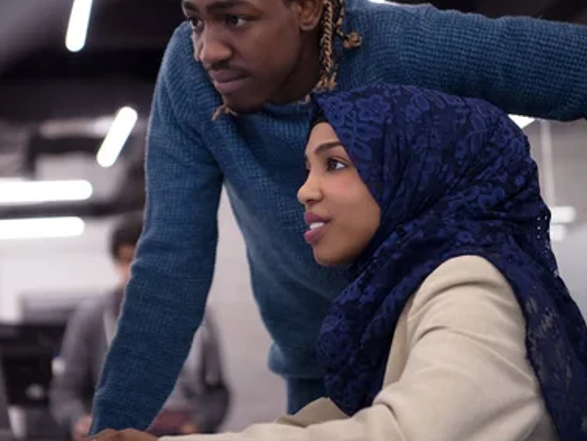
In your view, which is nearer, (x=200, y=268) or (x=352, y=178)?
(x=352, y=178)

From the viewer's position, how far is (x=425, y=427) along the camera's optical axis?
3.03 ft

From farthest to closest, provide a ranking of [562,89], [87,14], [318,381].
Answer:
[87,14]
[318,381]
[562,89]

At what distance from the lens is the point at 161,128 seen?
175 cm

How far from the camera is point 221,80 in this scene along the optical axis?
1573mm

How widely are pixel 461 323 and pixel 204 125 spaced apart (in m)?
0.74

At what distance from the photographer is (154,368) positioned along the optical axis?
164 cm

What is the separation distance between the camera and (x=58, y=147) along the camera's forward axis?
32.8ft

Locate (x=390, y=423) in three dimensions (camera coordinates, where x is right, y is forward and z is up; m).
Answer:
(0.07, 0.93, -0.15)

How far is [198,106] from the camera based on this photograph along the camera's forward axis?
66.2 inches

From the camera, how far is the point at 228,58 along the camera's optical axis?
60.7 inches

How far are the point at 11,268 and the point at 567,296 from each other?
950 cm

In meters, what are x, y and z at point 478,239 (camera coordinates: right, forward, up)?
(0.17, 1.14, -0.02)

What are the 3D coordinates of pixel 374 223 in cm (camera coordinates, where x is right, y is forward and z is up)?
(8, 126, 0)

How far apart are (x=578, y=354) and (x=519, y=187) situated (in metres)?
0.17

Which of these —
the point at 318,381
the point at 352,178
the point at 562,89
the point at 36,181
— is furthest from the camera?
the point at 36,181

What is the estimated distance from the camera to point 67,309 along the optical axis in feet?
33.5

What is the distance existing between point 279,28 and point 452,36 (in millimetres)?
213

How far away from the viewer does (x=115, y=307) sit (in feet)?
16.2

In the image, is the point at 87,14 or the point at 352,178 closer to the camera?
the point at 352,178

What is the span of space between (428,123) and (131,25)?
718cm

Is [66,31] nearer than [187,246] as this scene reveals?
No

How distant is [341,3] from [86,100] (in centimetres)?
764
